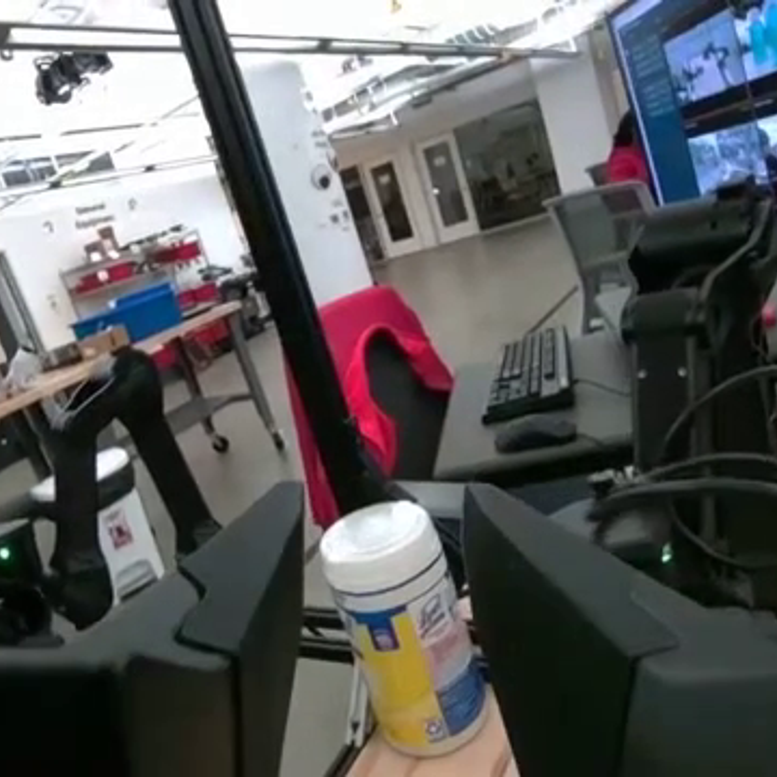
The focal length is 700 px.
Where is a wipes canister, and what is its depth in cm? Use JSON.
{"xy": [406, 633], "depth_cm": 59.7}
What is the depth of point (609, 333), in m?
1.402
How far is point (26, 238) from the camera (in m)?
4.759
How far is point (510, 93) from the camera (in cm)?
511.5
